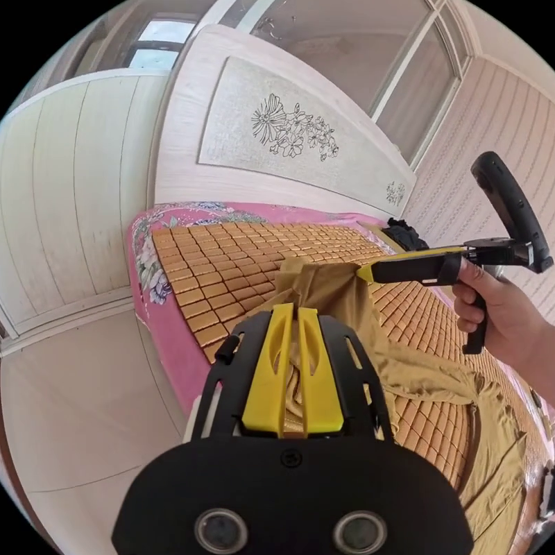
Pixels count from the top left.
**Question:** If you measured straight from point (168,362) to point (361,448) with a ruler, what would you get (centimeters)?
**Answer:** About 28 centimeters

**Question:** Point (183,148): more than 30 centimeters from the lens or not?
**Answer:** Yes

**Question:** Give the depth of point (168,362) relative to the camera. Use centimeters.
**Answer:** About 24 centimeters

**Question:** I'm trying to tell which is farther from the camera, point (415,287) or point (175,183).
**Answer:** Point (415,287)

**Question:** How much larger is the depth of point (138,406) than that of point (268,391) (centimeters)?
**Answer:** About 46 centimeters

**Question:** Check: point (361,448) nearer than 2 centimeters to camera?
**Answer:** No

**Question:** Let me check the distance from point (138,406) to point (183,148). Use centimeters.
**Answer:** About 87 centimeters

